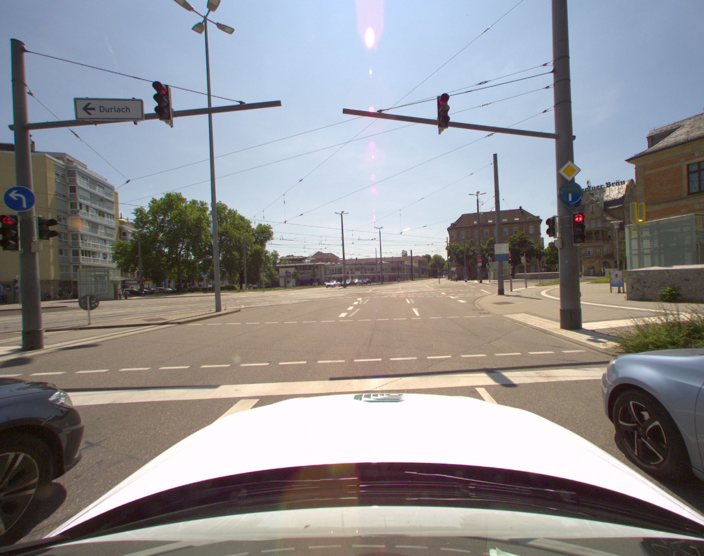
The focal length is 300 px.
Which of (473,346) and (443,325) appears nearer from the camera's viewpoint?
(473,346)

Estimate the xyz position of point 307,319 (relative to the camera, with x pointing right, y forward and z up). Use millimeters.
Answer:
(-1753, 12350, -1662)

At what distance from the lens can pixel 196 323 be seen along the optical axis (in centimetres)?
1190

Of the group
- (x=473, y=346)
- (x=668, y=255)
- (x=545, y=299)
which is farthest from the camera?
(x=668, y=255)

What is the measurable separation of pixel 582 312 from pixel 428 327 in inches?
244

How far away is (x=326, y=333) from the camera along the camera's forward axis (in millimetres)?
8791

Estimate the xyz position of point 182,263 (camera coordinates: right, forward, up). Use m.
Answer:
(-32.58, 61.63, 2.70)

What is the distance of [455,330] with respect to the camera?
28.0ft

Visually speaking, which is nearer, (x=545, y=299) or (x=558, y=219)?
(x=558, y=219)

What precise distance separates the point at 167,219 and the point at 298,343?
228 ft

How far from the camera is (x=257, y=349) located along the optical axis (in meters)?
6.94

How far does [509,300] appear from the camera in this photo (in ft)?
54.9

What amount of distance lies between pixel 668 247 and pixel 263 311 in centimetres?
2373

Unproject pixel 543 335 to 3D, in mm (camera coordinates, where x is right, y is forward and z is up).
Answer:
(4938, 7410, -1473)

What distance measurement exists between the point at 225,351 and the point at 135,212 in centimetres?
6909

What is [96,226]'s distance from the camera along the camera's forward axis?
201 feet

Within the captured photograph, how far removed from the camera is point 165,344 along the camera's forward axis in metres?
8.03

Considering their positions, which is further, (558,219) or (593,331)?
(558,219)

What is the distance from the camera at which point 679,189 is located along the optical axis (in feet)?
73.1

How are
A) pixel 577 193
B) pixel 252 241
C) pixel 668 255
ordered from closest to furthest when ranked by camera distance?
pixel 577 193, pixel 668 255, pixel 252 241

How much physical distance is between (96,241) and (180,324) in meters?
65.2

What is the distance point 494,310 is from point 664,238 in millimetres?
13522

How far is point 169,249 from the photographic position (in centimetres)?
5914
